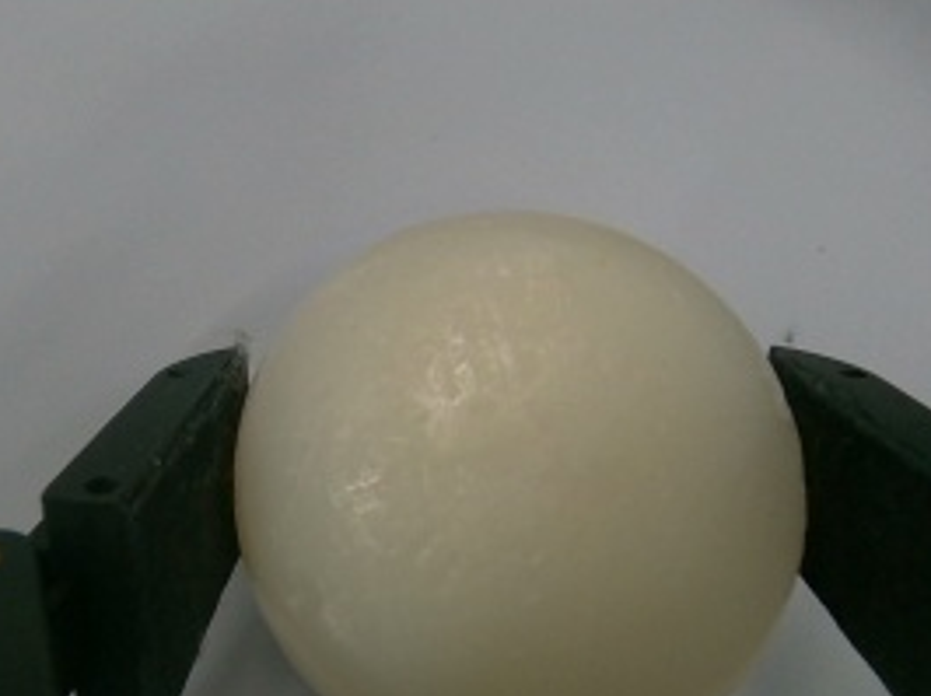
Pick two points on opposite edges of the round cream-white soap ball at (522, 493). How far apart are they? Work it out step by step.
Actual size ≈ 5.9 cm
Opposite edges: (239, 493), (803, 493)
Size in pixels = 803 - 239 = 564 px
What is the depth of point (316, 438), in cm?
7.6
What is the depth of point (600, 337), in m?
0.076
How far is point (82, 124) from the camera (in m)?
0.139
